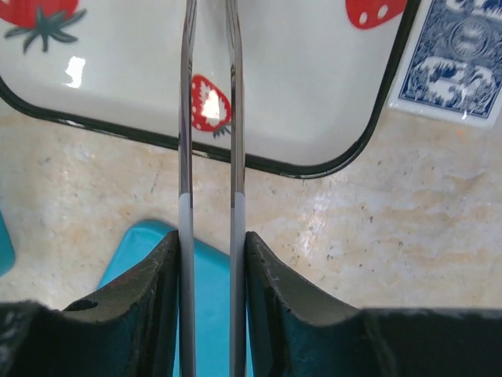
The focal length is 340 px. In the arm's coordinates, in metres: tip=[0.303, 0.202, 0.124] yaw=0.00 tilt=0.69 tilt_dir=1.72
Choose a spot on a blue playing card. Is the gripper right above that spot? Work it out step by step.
Blue playing card: pixel (474, 31)
Spot straight below the gripper: (233, 192)
Offset right in the picture ≈ 0.139 m
Offset up in the picture ≈ 0.103 m
Picture right, in the arm's axes = (cos(yaw), sin(yaw)) = (cos(0.00), sin(0.00)) = (1.000, 0.000)
Picture up, in the arm's axes = (-sin(yaw), cos(yaw)) = (0.000, 1.000)
Move = offset right × picture right + offset up × picture up = 0.139 × (1.000, 0.000) + 0.103 × (0.000, 1.000) = (0.139, 0.103) m
Goal = tip + move = (0.303, 0.202) + (0.139, 0.103) = (0.442, 0.305) m
Distance to move = √(0.139² + 0.103²) = 0.173 m
Lined up (within 0.02 m)? 0.173 ≥ 0.02, so no
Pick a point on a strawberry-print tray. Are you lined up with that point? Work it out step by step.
Strawberry-print tray: pixel (81, 55)
Spot straight below the gripper: (233, 192)
Offset right in the picture ≈ -0.105 m
Offset up in the picture ≈ 0.095 m
Picture right, in the arm's axes = (cos(yaw), sin(yaw)) = (cos(0.00), sin(0.00)) = (1.000, 0.000)
Picture up, in the arm's axes = (-sin(yaw), cos(yaw)) = (0.000, 1.000)
Move = offset right × picture right + offset up × picture up = -0.105 × (1.000, 0.000) + 0.095 × (0.000, 1.000) = (-0.105, 0.095) m
Goal = tip + move = (0.303, 0.202) + (-0.105, 0.095) = (0.198, 0.297) m
Distance to move = √((-0.105)² + 0.095²) = 0.142 m
Lined up (within 0.02 m)? 0.142 ≥ 0.02, so no
